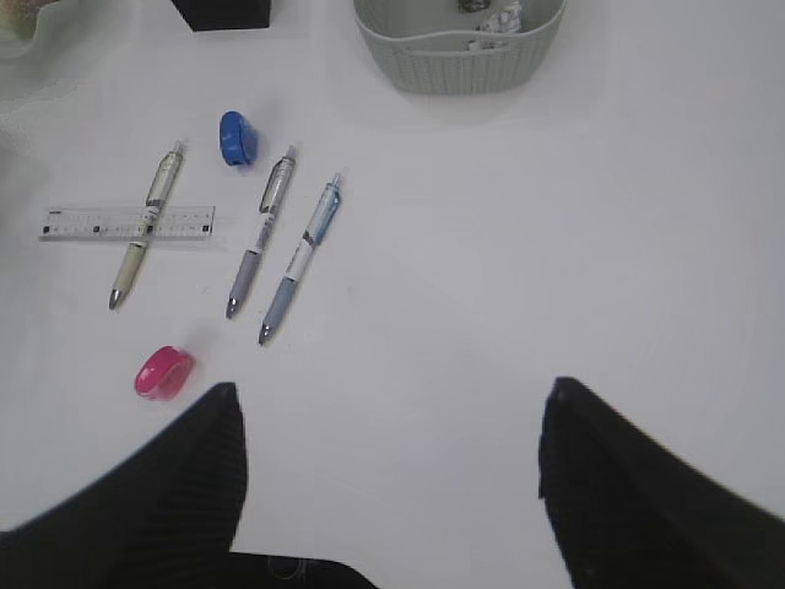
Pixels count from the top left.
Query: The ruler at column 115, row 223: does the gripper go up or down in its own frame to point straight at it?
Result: down
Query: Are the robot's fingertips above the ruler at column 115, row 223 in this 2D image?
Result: no
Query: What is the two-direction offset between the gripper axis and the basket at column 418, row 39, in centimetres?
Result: right: 2.6 / up: 4.6
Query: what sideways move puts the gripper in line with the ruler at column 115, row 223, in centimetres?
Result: left: 22.0
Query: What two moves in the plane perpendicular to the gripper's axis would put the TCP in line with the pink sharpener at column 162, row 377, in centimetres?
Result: left: 16.0 / down: 17.8
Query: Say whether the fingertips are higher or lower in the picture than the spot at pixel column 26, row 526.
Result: higher
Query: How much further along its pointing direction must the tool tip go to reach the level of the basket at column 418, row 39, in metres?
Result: 0.334
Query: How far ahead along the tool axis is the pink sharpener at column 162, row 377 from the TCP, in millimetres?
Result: 271
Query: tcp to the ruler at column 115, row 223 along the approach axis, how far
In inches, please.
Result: 14.9
